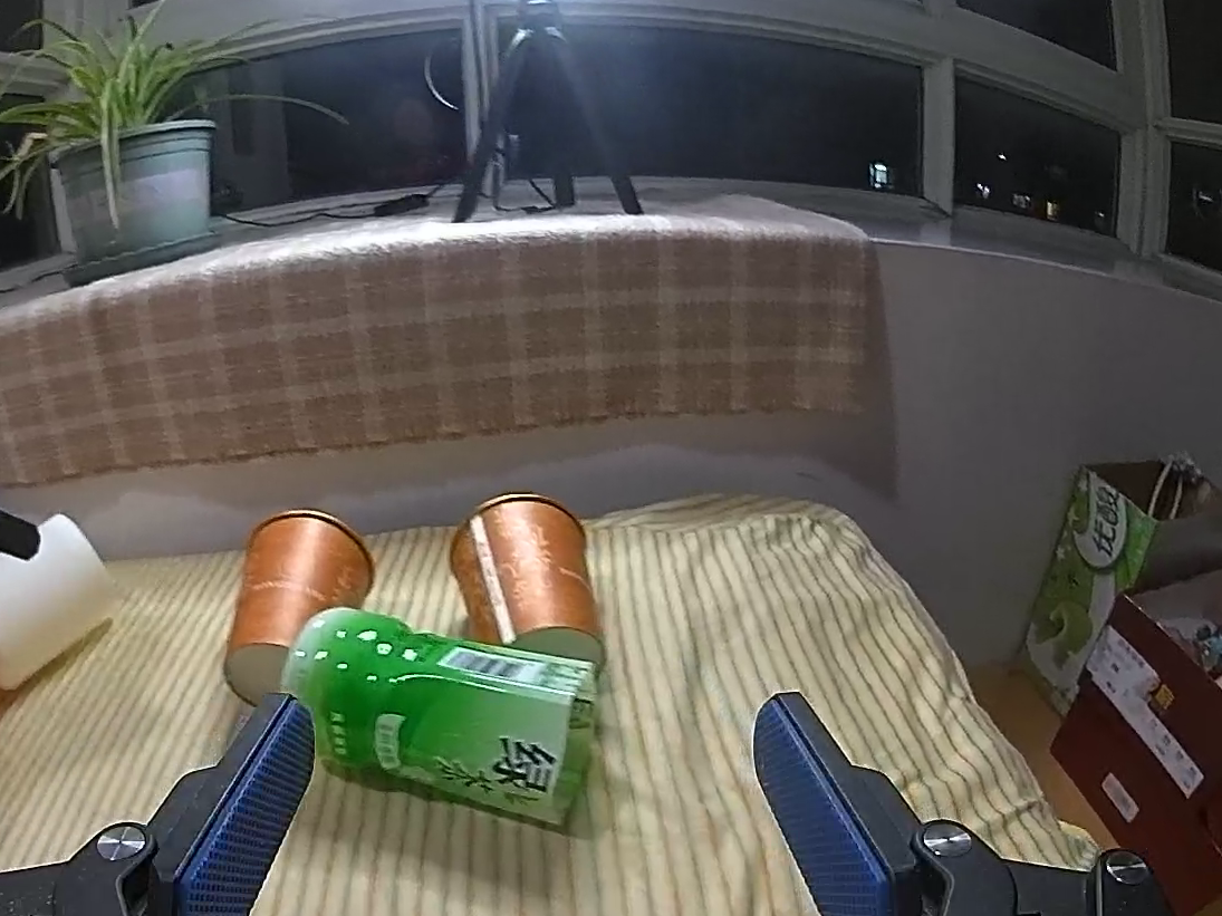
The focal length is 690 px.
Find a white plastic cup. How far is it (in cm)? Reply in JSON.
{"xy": [18, 615], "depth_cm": 29.5}
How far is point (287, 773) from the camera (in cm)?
10.0
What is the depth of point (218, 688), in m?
0.318
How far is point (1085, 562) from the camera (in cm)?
50.3
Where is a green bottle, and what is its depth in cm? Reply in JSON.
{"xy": [489, 725], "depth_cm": 22.7}
